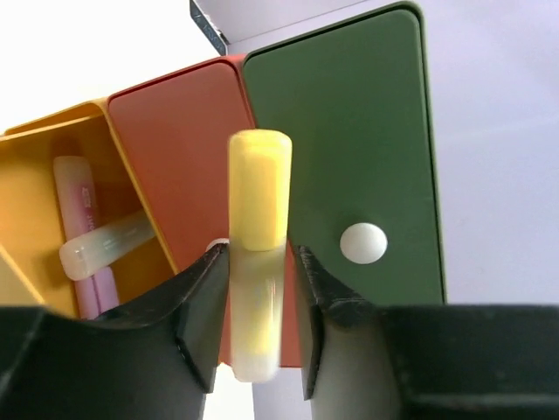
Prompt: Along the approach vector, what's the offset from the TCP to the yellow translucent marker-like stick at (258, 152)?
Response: 1.5cm

